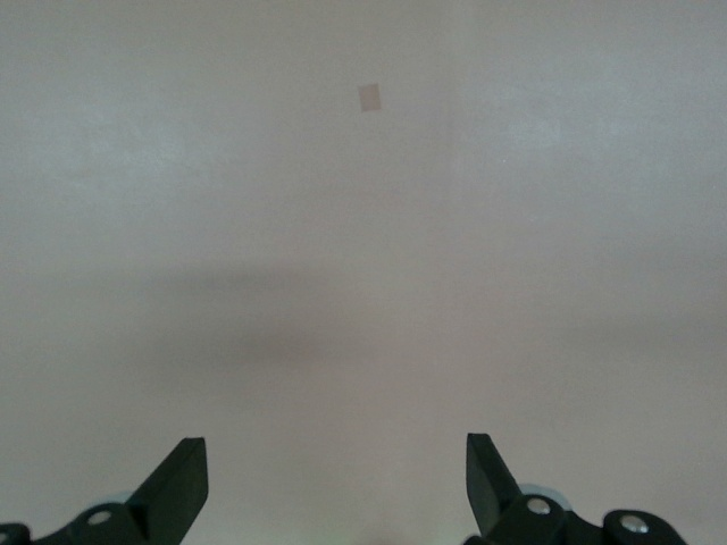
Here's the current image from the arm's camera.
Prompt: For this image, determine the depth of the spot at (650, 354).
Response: 562 millimeters.

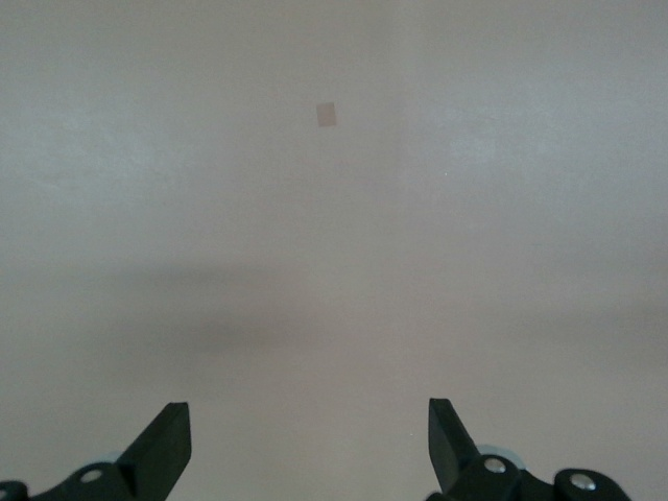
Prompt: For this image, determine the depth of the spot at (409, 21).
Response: 509 millimeters.

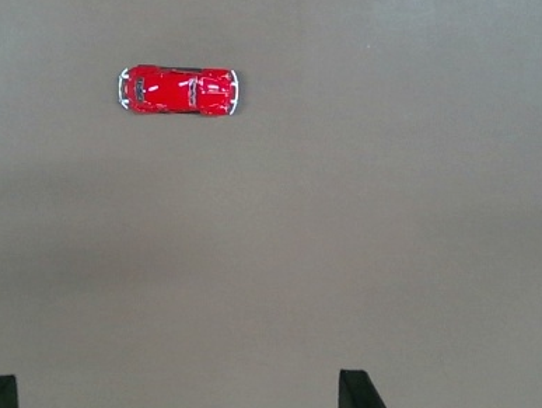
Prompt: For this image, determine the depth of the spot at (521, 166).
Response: 574 millimeters.

